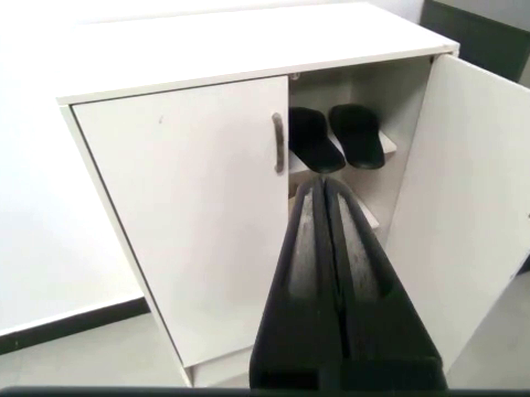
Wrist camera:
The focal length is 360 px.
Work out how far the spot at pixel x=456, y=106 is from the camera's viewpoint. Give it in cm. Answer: Roughly 47.4 centimeters.
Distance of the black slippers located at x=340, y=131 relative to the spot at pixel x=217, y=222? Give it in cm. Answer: Roughly 29.2 centimeters.
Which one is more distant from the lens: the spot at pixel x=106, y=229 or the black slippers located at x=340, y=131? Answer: The spot at pixel x=106, y=229.
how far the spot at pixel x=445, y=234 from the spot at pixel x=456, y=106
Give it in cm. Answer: Roughly 20.8 centimeters.
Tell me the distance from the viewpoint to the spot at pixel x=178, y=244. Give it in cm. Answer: Roughly 50.8 centimeters.
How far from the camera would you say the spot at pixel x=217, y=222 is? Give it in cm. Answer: Roughly 50.8 centimeters.
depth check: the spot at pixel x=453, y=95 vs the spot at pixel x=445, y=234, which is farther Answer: The spot at pixel x=445, y=234.
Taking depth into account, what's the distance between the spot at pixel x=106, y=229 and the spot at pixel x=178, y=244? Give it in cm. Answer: Roughly 33.5 centimeters.
